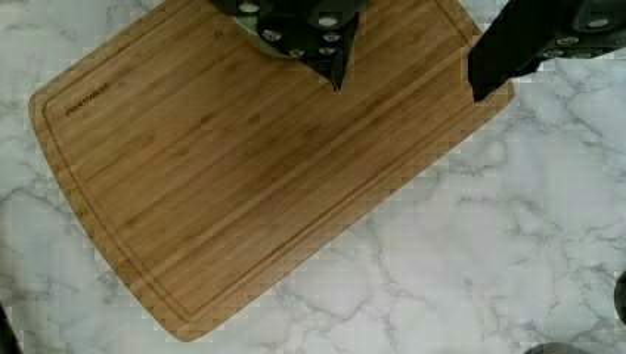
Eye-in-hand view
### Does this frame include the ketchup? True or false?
False

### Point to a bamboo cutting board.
222,170

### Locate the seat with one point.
No seat in this image

